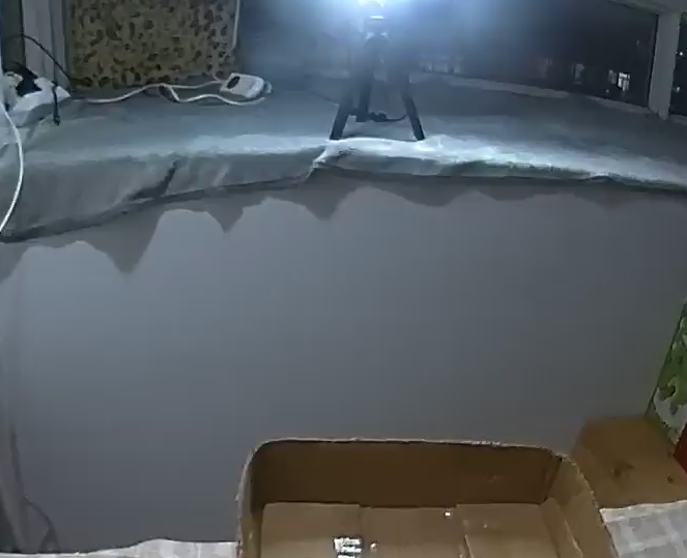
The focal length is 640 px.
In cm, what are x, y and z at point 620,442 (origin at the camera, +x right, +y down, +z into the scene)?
(48.6, 25.9, 100.6)

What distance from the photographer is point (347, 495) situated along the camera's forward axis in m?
0.486

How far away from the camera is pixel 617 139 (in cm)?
112.5

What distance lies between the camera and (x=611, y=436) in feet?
3.354

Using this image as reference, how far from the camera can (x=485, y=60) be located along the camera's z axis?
1534 millimetres

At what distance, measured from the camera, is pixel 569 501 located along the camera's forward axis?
1.527ft

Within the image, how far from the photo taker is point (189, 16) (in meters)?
1.265

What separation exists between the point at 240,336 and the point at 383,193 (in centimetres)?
26.8

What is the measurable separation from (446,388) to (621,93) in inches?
46.22

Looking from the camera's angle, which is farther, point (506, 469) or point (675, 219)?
point (675, 219)

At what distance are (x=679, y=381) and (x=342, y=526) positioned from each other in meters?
0.792

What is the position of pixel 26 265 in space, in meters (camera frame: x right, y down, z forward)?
(-0.395, -0.028, 0.736)

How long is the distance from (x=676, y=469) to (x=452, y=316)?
488mm

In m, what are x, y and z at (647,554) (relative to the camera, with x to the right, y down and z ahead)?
(0.270, 0.219, 0.467)

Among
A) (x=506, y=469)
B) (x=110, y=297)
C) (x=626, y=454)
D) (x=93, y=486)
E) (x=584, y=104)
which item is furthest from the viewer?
(x=584, y=104)

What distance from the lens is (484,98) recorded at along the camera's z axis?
1.332 metres

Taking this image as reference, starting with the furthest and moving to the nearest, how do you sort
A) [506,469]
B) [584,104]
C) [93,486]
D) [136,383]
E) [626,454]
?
1. [584,104]
2. [626,454]
3. [93,486]
4. [136,383]
5. [506,469]

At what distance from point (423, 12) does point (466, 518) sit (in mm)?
1288

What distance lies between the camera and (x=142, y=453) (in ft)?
2.933

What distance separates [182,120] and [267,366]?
0.374 m

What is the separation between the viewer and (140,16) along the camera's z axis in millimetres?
1238

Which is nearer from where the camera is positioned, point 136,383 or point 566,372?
point 136,383

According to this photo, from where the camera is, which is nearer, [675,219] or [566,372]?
[675,219]
